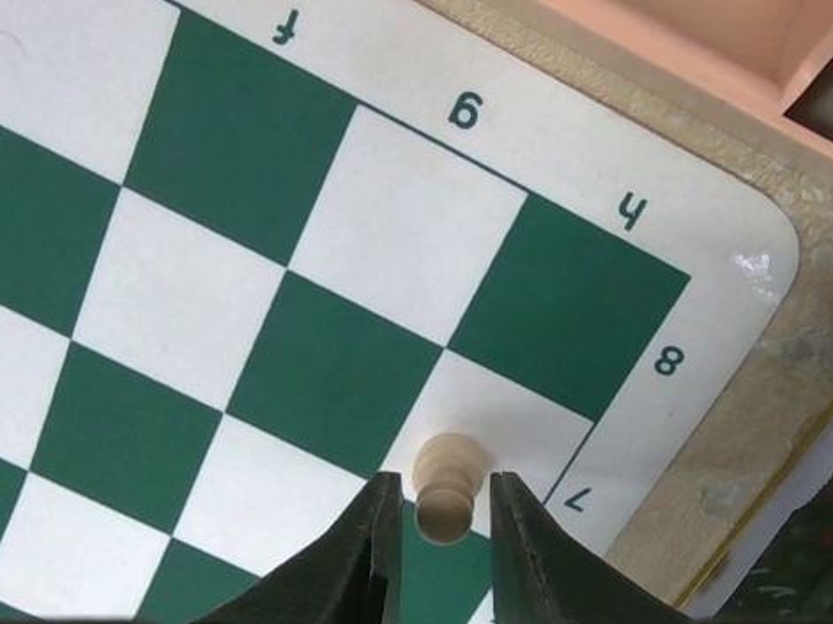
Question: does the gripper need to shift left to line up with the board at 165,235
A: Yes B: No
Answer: A

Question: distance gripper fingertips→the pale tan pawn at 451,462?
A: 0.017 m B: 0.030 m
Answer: A

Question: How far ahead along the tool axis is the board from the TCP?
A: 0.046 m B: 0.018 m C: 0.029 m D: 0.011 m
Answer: A

